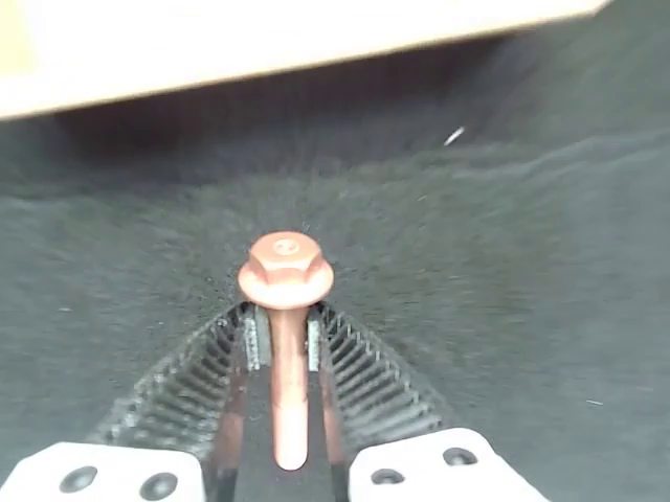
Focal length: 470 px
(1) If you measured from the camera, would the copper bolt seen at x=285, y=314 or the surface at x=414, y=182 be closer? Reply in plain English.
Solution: Between the copper bolt seen at x=285, y=314 and the surface at x=414, y=182, the lens is nearest to the copper bolt seen at x=285, y=314.
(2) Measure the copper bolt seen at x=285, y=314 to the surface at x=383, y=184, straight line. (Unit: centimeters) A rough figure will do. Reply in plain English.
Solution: Taking depth into account, the copper bolt seen at x=285, y=314 and the surface at x=383, y=184 are 6 centimetres apart.
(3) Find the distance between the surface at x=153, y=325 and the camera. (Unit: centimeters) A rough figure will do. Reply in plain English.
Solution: Looking through the camera, the surface at x=153, y=325 is about 16 centimetres away.
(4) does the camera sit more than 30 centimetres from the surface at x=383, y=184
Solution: nope
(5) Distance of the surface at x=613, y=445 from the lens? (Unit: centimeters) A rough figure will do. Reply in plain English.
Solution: From the lens, the surface at x=613, y=445 is about 20 centimetres away.
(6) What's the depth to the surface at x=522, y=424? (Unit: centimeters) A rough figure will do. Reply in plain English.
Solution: The surface at x=522, y=424 sits 19 centimetres from the camera.
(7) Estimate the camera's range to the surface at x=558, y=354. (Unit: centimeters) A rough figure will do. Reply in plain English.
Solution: The camera is separated from the surface at x=558, y=354 by 18 centimetres.
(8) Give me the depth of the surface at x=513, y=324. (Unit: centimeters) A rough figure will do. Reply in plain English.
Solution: The depth at the surface at x=513, y=324 is 18 centimetres.
